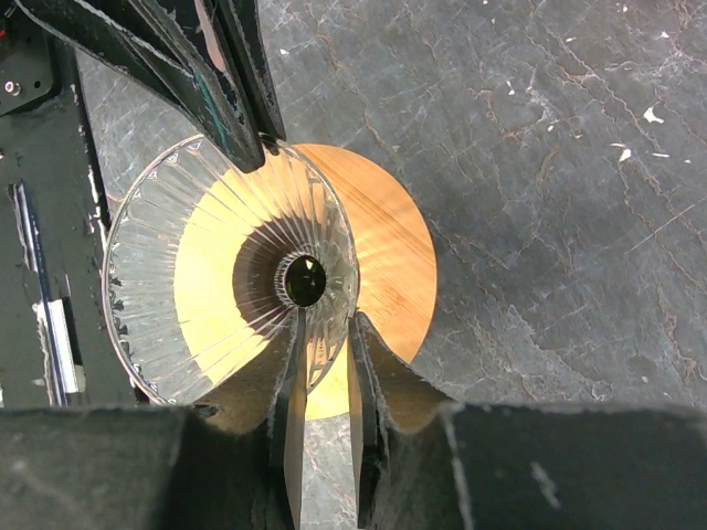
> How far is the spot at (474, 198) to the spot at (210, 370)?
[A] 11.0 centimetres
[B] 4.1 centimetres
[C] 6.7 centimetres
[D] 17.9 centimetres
D
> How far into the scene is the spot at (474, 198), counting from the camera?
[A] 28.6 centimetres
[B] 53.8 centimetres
A
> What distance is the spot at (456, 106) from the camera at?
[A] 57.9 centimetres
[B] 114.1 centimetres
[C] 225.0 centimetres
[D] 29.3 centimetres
D
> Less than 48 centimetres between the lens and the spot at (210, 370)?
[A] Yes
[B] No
A
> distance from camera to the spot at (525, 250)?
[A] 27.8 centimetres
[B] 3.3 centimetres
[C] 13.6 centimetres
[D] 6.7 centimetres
A
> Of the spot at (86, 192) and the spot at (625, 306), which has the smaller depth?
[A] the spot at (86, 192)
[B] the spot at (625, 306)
B
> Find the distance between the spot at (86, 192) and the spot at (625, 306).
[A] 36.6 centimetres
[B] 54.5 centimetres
A
